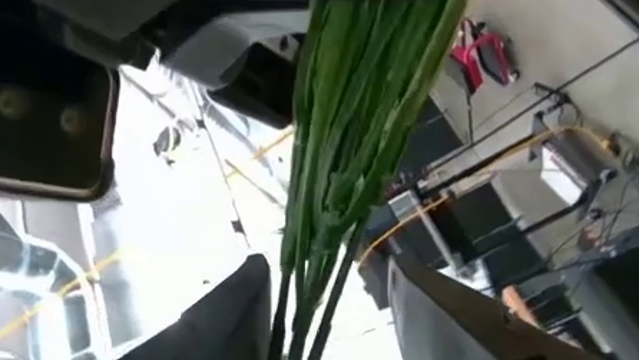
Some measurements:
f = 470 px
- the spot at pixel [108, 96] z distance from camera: 141 millimeters
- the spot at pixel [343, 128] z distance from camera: 94 millimeters
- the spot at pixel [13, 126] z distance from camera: 118 millimeters
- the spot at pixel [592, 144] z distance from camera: 2643 millimeters
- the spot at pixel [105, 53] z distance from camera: 120 millimeters
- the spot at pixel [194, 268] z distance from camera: 3013 millimeters
